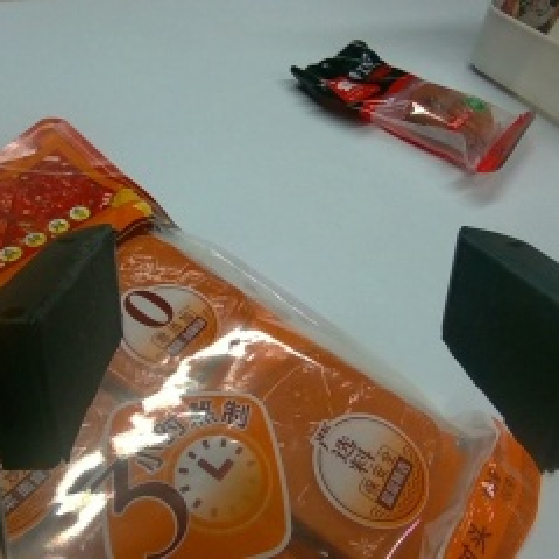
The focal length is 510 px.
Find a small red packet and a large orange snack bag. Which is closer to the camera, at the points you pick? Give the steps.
Small red packet: at (436, 117), depth ≈ 31.7 cm
Large orange snack bag: at (252, 453), depth ≈ 14.7 cm
Compare the depths: 14.7 < 31.7
Closer to the camera: large orange snack bag
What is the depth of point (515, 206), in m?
0.30
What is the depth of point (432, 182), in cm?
30.5
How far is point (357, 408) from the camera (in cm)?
16.4
